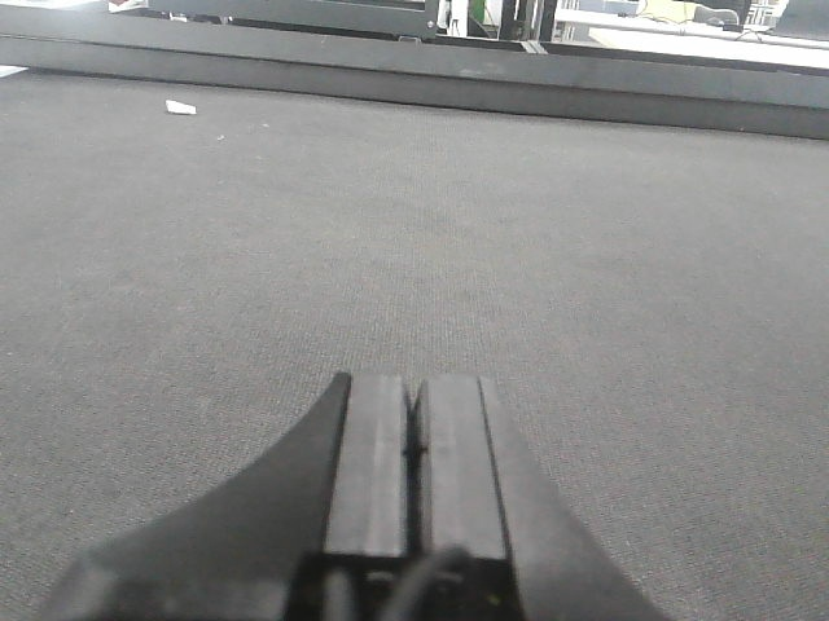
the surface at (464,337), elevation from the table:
0.0 cm
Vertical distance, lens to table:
20.0 cm
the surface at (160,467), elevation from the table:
0.0 cm
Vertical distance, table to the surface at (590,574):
14.2 cm
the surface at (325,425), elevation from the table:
13.4 cm
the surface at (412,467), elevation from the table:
13.6 cm
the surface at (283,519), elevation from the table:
14.2 cm
